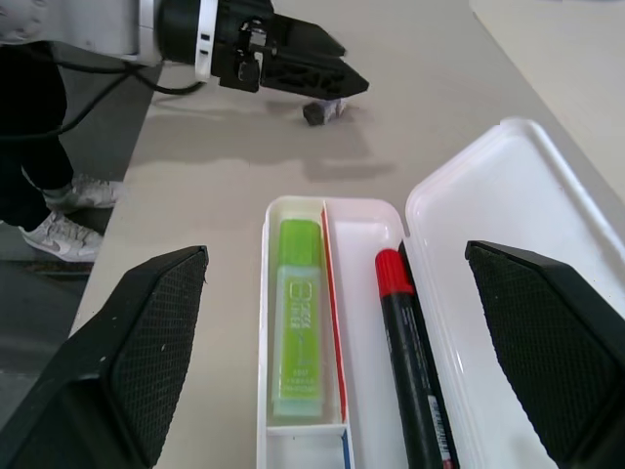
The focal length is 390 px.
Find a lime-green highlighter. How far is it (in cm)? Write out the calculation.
Position in the image: (298, 373)
Edge pixels: (275, 318), (318, 318)
Size in the image = 318 − 275 = 43 px
Physical size ≈ 2.2 cm
Depth = focal length × physical size ÷ size in the image = 390 × 2.2 ÷ 43 = 20.0 cm
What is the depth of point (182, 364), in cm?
8.2
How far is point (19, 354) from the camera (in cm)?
36.1
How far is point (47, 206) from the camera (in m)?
1.024
